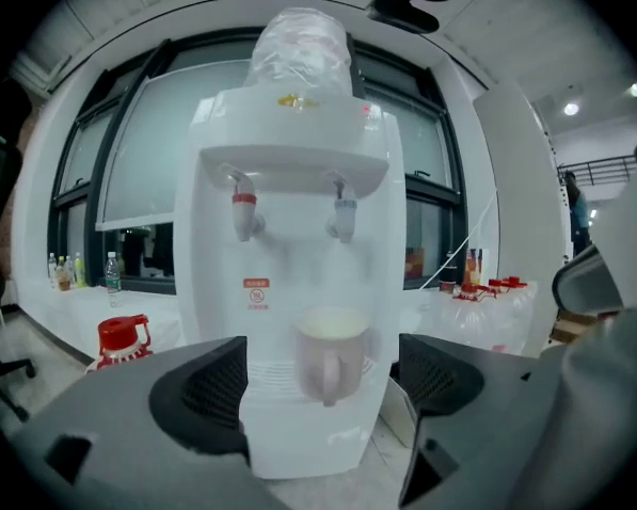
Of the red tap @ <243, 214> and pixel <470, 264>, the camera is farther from pixel <470, 264>.
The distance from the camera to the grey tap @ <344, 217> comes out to 16.4 cm.
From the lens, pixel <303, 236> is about 20.3 cm away.
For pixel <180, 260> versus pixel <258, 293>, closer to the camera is pixel <180, 260>.
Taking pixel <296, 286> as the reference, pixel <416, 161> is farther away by 69.3 cm.
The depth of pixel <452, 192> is 91.2 cm.
